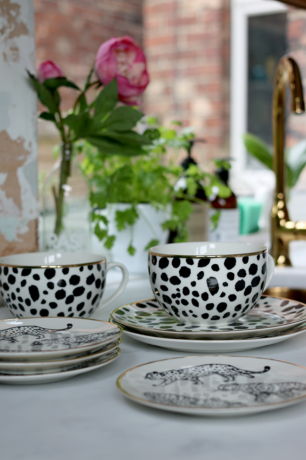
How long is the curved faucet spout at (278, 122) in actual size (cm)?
34.6 cm
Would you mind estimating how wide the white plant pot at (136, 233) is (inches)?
4.4 in
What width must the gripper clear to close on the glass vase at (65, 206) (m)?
0.067 m
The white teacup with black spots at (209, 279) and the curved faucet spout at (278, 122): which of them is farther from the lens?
The curved faucet spout
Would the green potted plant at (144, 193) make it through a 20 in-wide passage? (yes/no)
Yes
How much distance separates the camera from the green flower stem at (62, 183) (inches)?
41.7 in
